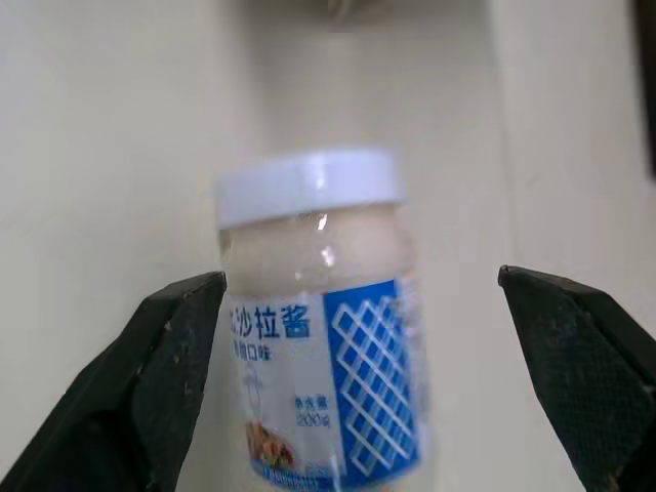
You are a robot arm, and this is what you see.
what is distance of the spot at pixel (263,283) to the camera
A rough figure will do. 99mm
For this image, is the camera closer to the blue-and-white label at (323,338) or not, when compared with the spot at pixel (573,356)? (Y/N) N
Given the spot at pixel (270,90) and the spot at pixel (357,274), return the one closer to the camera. the spot at pixel (357,274)
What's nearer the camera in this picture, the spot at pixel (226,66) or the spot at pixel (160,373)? the spot at pixel (160,373)
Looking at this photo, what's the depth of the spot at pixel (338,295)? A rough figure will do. 95mm
